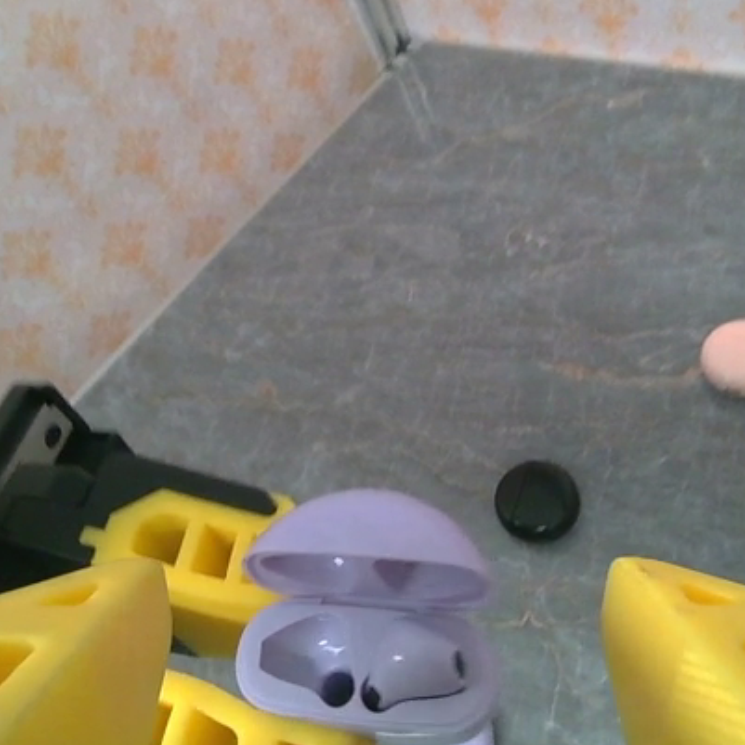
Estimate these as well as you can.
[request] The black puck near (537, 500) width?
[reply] 49 mm
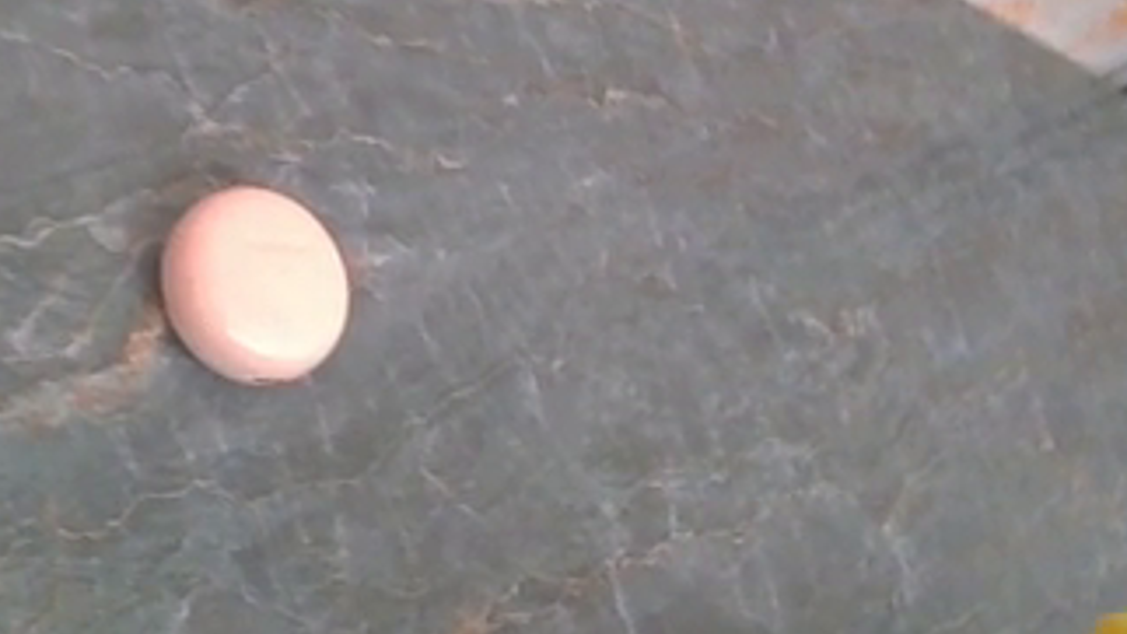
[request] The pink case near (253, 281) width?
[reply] 50 mm
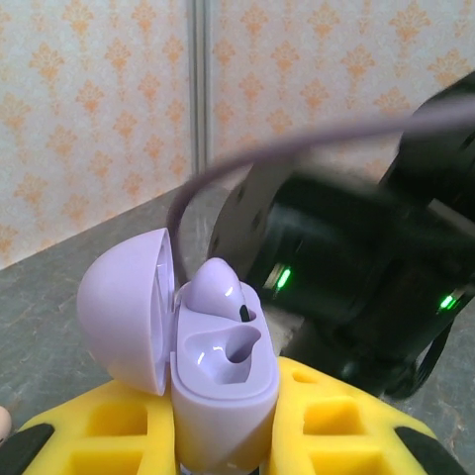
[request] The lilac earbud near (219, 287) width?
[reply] 13 mm
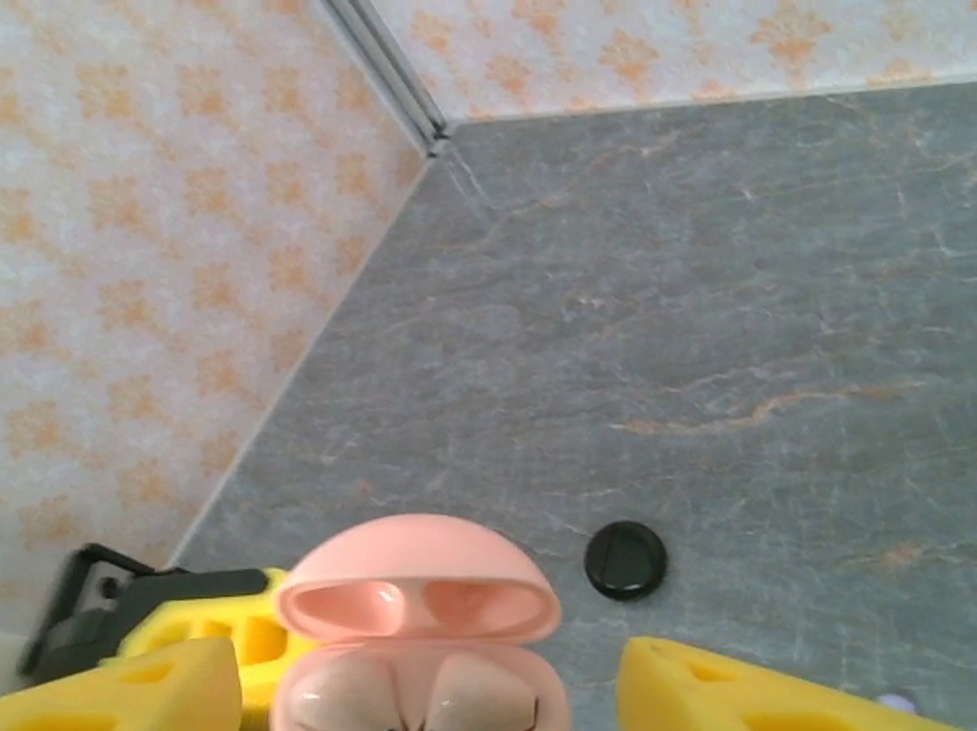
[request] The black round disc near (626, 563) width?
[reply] 49 mm
